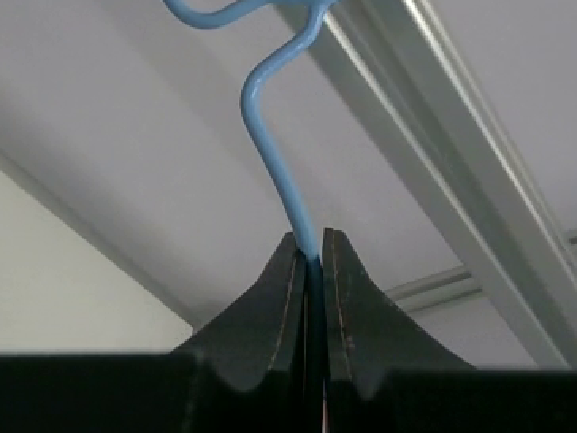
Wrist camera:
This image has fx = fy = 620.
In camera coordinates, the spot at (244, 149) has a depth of 65 centimeters.
